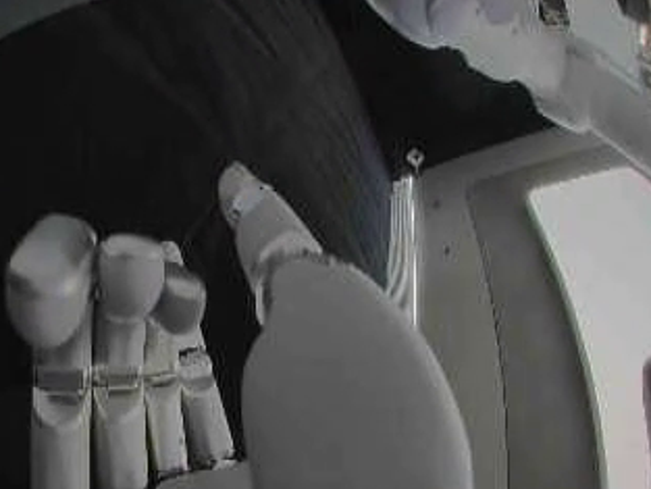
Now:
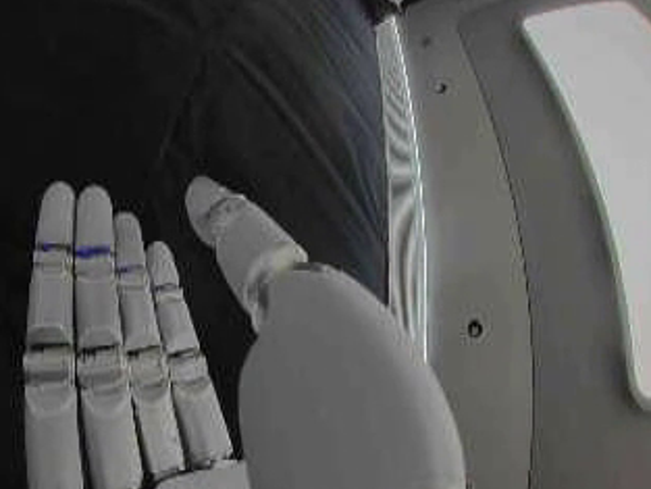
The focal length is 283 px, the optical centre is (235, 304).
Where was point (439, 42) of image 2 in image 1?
[449, 206]
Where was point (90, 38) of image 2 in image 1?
[143, 123]
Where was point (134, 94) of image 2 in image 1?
[168, 189]
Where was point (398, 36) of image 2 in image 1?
[412, 196]
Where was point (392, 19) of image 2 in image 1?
[408, 180]
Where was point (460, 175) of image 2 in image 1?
[452, 337]
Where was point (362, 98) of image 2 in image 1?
[371, 249]
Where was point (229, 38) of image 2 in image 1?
[261, 166]
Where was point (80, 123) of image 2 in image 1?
[115, 196]
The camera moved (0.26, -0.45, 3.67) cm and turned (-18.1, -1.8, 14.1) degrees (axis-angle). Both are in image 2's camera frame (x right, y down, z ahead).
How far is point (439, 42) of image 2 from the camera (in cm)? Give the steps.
In image 1: (449, 206)
Lens distortion: too large to triangulate
Depth by eye: about 140.2 cm
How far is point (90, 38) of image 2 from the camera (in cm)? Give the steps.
In image 1: (143, 123)
Lens distortion: too large to triangulate
Depth by eye: about 47.8 cm
